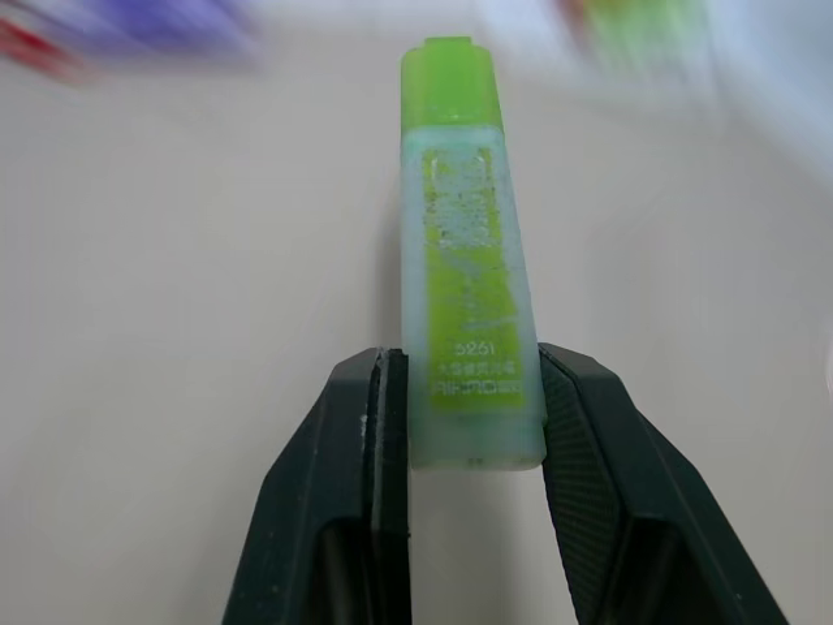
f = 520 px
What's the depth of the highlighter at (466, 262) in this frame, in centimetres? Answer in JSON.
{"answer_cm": 10}

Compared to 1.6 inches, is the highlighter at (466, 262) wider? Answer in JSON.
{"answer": false}

